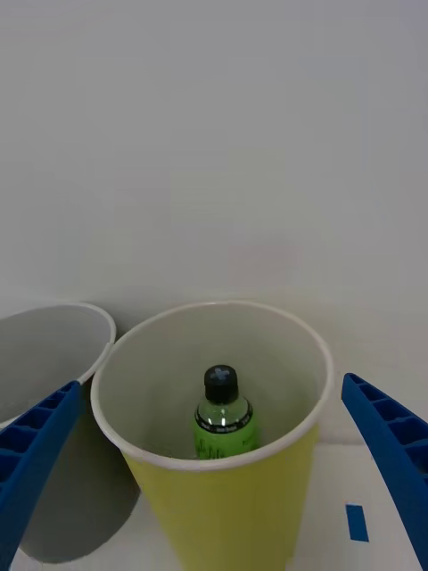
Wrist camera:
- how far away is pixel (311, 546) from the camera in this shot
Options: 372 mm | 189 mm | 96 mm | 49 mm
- 372 mm
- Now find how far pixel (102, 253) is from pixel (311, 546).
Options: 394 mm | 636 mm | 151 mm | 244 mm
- 394 mm
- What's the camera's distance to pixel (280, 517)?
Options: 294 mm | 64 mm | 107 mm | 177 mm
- 294 mm
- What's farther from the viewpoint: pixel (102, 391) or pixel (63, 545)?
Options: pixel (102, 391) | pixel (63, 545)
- pixel (63, 545)
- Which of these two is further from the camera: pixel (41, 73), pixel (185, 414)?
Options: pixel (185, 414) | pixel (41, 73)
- pixel (185, 414)
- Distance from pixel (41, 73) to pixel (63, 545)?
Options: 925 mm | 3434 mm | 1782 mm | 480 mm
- 480 mm
